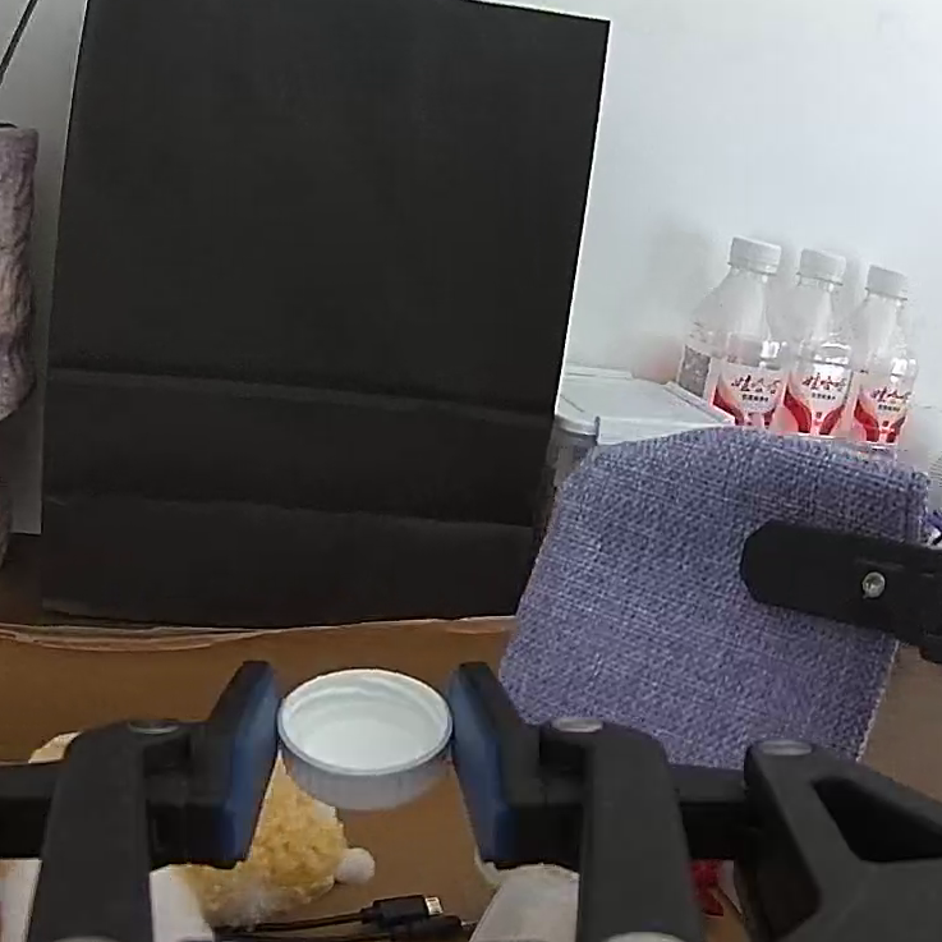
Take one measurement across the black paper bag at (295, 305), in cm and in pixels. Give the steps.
Real size ≈ 24.6 cm
Endpoints: (55, 279), (564, 335)
Size in the image = √((564 − 55)² + (335 − 279)²) = 512 px
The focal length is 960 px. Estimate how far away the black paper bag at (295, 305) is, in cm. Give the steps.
Distance = focal length × real size ÷ size in the image = 960 × 24.6 ÷ 512 = 46.1 cm
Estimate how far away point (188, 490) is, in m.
0.465
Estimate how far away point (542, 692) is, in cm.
23.5
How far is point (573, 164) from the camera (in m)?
0.434
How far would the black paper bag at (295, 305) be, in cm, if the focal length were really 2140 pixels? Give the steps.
Distance = focal length × real size ÷ size in the image = 2140 × 24.6 ÷ 512 = 102.8 cm
